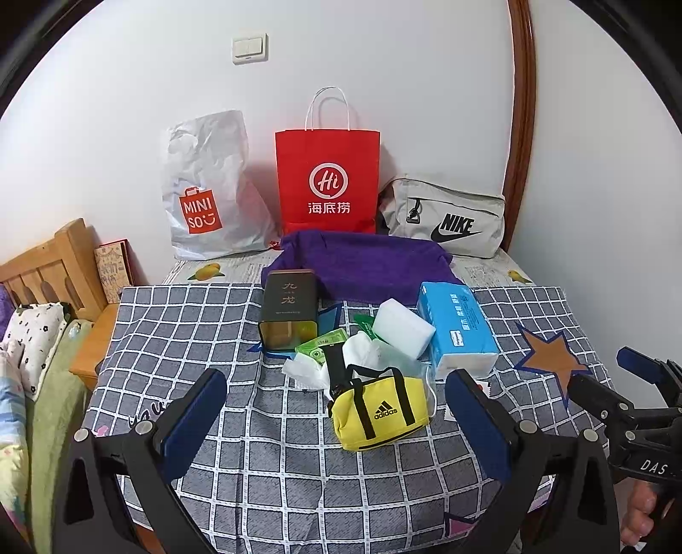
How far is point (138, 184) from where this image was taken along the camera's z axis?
561mm

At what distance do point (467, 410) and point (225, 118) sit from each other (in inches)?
21.52

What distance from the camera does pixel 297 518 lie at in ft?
0.610

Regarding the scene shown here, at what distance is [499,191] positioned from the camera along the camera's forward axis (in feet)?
2.339

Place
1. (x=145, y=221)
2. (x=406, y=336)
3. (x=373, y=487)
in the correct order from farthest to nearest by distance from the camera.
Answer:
(x=145, y=221), (x=406, y=336), (x=373, y=487)

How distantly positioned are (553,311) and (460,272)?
24.5 cm

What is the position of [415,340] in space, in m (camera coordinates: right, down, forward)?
(0.103, 0.058, 0.330)

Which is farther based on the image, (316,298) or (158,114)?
(158,114)

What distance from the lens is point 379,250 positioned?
59.2 centimetres

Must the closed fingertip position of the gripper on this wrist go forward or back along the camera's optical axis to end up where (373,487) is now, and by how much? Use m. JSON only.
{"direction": "forward", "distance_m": 0.083}

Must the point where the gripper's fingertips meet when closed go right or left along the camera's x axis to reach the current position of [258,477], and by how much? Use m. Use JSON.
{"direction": "left", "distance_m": 0.081}

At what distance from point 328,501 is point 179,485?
0.167m

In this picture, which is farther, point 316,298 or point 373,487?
point 316,298

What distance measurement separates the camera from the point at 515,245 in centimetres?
74.4

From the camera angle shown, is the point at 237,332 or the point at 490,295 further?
the point at 490,295

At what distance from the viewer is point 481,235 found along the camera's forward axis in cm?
58.4

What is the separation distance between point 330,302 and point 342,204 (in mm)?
256

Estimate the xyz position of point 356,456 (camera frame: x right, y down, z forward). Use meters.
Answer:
(0.022, 0.175, 0.247)

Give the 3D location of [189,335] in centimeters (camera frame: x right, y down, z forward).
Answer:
(-24.0, 6.4, 37.5)

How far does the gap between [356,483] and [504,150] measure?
37.11 inches

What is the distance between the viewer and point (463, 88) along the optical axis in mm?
506

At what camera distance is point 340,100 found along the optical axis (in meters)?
0.528

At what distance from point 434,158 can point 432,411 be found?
66.6cm

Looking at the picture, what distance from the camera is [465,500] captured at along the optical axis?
188 millimetres

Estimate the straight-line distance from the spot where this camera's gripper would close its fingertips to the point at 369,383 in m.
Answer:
0.158

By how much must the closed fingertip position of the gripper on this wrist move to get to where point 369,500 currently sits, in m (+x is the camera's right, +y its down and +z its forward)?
(0.033, 0.167, 0.069)

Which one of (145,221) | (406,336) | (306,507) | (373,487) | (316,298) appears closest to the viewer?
(306,507)
